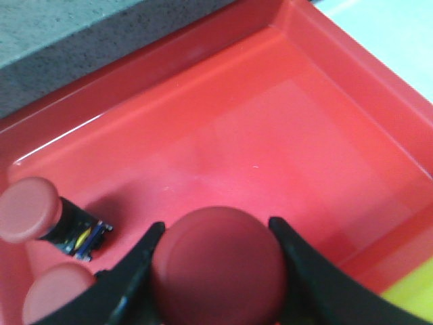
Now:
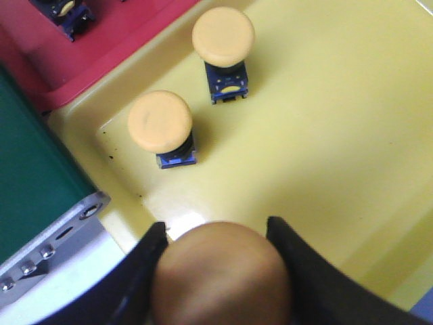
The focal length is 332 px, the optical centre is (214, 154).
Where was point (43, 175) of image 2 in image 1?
out of view
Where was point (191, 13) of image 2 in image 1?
out of view
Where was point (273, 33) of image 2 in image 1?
out of view
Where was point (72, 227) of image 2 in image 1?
out of view
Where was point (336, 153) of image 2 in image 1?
out of view
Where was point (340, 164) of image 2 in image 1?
out of view
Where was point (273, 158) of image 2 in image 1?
out of view
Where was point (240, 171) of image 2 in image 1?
out of view
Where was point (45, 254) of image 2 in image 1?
out of view
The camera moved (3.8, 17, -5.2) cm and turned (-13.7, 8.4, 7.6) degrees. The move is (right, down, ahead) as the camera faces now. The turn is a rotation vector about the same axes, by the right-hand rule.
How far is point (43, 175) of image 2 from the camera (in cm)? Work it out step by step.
Same point in image 1: out of view, so can't triangulate
Estimated depth ≈ 19.9 cm
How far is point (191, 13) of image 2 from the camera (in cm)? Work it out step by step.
Same point in image 1: out of view, so can't triangulate
Estimated depth ≈ 25.9 cm
